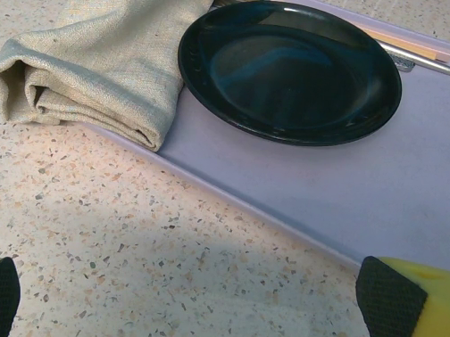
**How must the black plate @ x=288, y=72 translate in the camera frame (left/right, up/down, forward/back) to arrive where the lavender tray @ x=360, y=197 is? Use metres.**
0.024m to the right / 0.081m down / 0.052m back.

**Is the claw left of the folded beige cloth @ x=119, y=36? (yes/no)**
No.

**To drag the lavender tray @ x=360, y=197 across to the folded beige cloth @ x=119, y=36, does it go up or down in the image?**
Up.

